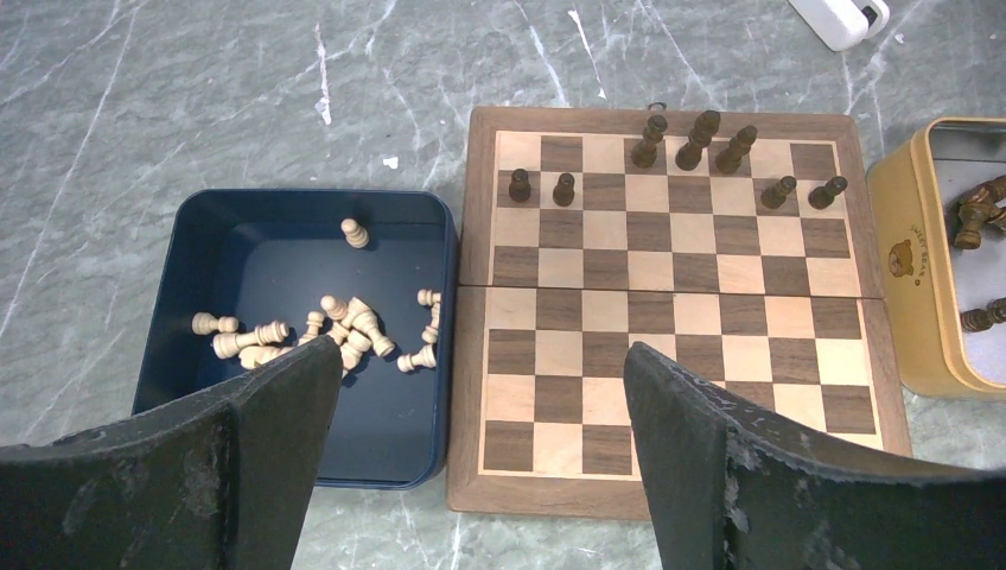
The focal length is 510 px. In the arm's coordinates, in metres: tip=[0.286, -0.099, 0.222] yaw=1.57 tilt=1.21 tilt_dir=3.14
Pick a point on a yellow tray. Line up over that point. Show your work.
Yellow tray: pixel (941, 365)
Going straight down, the gripper lands at: (496, 408)
Gap right in the image ~ 0.276 m
Gap up in the image ~ 0.025 m
Image right, in the arm's axes = (cos(yaw), sin(yaw)) = (cos(1.57), sin(1.57)) = (0.001, 1.000)
Image up, in the arm's axes = (-sin(yaw), cos(yaw)) = (-1.000, 0.001)
Move = gap right * image right + gap up * image up = 0.276 * (0.001, 1.000) + 0.025 * (-1.000, 0.001) = (-0.025, 0.276) m
Target = tip + move = (0.286, -0.099) + (-0.025, 0.276) = (0.261, 0.177) m
Distance to move = sqrt((-0.025)**2 + 0.276**2) = 0.277 m
Lined up already (within 0.02 m)? 0.277 >= 0.02, so no
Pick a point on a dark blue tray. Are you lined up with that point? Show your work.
Dark blue tray: pixel (263, 255)
Going straight down, the gripper lands at: (496, 408)
Gap right in the image ~ -0.178 m
Gap up in the image ~ 0.113 m
Image right, in the arm's axes = (cos(yaw), sin(yaw)) = (cos(1.57), sin(1.57)) = (0.001, 1.000)
Image up, in the arm's axes = (-sin(yaw), cos(yaw)) = (-1.000, 0.001)
Move = gap right * image right + gap up * image up = -0.178 * (0.001, 1.000) + 0.113 * (-1.000, 0.001) = (-0.113, -0.178) m
Target = tip + move = (0.286, -0.099) + (-0.113, -0.178) = (0.173, -0.277) m
Distance to move = sqrt((-0.113)**2 + (-0.178)**2) = 0.211 m
Lined up (within 0.02 m)? 0.211 >= 0.02, so no
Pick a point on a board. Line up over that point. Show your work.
Board: pixel (675, 267)
Going straight down, the gripper lands at: (496, 408)
Gap right in the image ~ 0.122 m
Gap up in the image ~ 0.094 m
Image right, in the arm's axes = (cos(yaw), sin(yaw)) = (cos(1.57), sin(1.57)) = (0.001, 1.000)
Image up, in the arm's axes = (-sin(yaw), cos(yaw)) = (-1.000, 0.001)
Move = gap right * image right + gap up * image up = 0.122 * (0.001, 1.000) + 0.094 * (-1.000, 0.001) = (-0.094, 0.122) m
Target = tip + move = (0.286, -0.099) + (-0.094, 0.122) = (0.192, 0.023) m
Distance to move = sqrt((-0.094)**2 + 0.122**2) = 0.154 m
Lined up already (within 0.02 m)? 0.154 >= 0.02, so no
